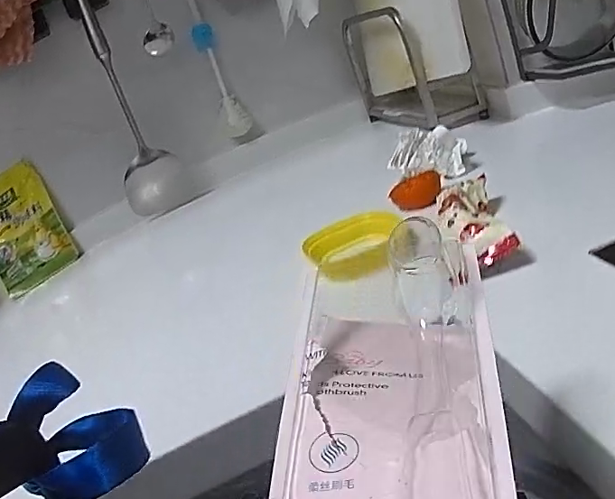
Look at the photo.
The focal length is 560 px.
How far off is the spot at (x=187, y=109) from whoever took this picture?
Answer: roughly 80.0 cm
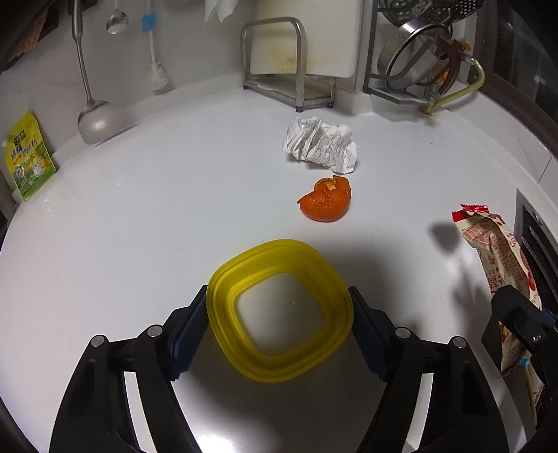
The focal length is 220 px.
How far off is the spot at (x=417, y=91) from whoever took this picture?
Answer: roughly 34.7 cm
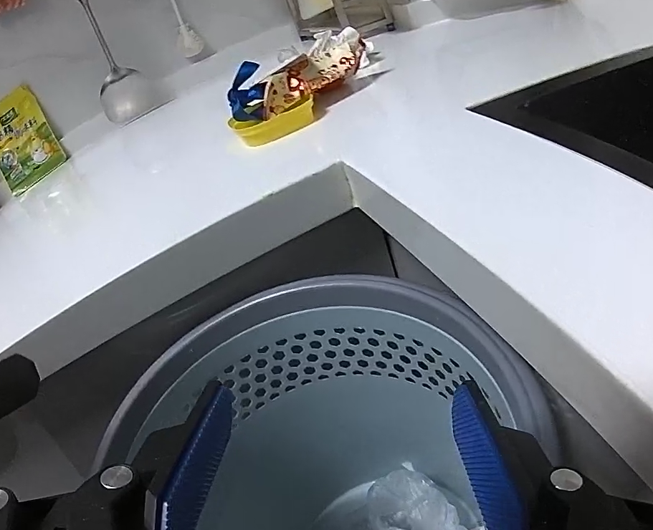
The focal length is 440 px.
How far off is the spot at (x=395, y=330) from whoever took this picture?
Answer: roughly 28.0 cm
